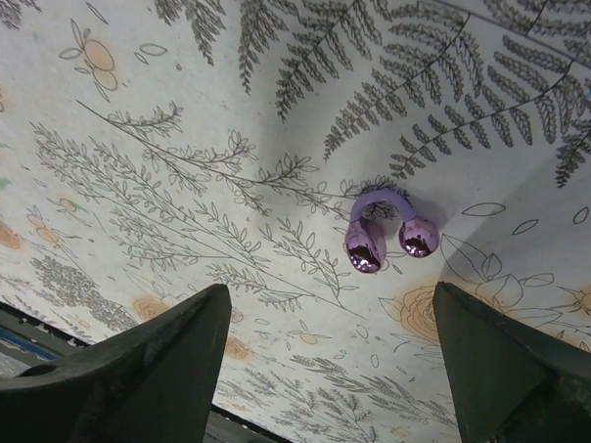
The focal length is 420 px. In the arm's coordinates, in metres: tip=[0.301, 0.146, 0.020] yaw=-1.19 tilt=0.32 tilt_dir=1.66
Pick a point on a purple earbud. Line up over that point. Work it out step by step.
Purple earbud: at (365, 244)
Where the gripper would land: (346, 255)
Gap right in the picture ≈ 0.010 m
Gap up in the picture ≈ 0.021 m
Picture right, in the arm's axes = (cos(yaw), sin(yaw)) = (cos(-1.19), sin(-1.19)) = (0.372, -0.928)
Picture up, in the arm's axes = (-sin(yaw), cos(yaw)) = (0.928, 0.372)
Move = gap right × picture right + gap up × picture up = 0.010 × (0.372, -0.928) + 0.021 × (0.928, 0.372) = (0.023, -0.001) m
New position = tip + move = (0.301, 0.146) + (0.023, -0.001) = (0.324, 0.145) m
Distance to move = √(0.023² + (-0.001)²) = 0.023 m
Lined up already (within 0.02 m)? 0.023 ≥ 0.02, so no
